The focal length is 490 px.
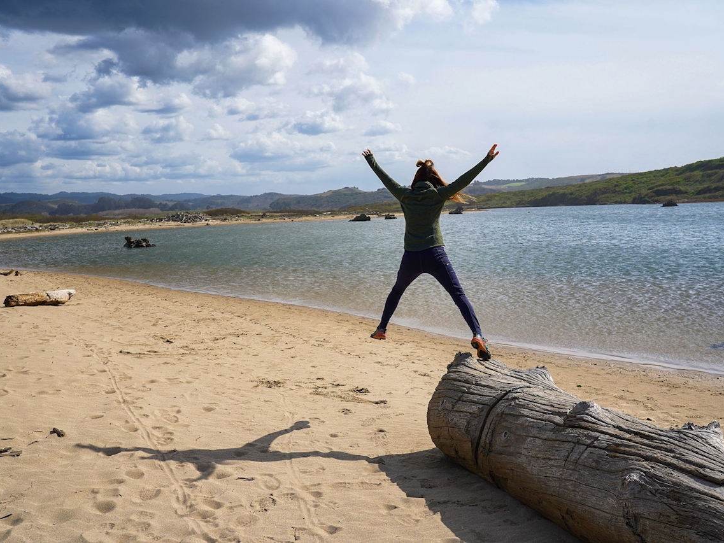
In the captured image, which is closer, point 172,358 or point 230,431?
point 230,431

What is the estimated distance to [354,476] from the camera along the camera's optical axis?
4.74 metres

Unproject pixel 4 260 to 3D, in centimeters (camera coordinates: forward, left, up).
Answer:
(3434, 2532, 81)

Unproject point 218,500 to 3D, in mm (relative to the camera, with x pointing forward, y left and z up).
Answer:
(4143, 1214, -1941)

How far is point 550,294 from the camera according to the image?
1687 cm

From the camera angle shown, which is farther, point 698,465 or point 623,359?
point 623,359

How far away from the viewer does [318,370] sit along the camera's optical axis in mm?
8480

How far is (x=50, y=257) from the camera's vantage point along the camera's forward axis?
36.7m

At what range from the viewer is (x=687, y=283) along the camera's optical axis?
17.8 m

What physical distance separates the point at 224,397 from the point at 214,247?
122 ft

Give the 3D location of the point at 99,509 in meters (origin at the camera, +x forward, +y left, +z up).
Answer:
(3.90, 2.10, -1.91)

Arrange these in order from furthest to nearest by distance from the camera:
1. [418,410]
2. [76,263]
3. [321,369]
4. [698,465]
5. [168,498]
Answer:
[76,263], [321,369], [418,410], [168,498], [698,465]

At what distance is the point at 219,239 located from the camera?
54694mm

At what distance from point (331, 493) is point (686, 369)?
320 inches

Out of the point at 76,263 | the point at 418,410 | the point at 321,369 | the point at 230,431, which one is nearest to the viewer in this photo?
the point at 230,431

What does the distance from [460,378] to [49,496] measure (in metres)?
3.85

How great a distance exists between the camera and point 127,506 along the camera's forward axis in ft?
13.0

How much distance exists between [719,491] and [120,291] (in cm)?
1950

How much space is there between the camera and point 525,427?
4205 mm

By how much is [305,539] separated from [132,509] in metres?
1.46

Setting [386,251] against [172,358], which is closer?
[172,358]

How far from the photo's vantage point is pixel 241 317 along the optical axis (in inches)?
532

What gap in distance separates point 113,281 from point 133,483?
21.2 m
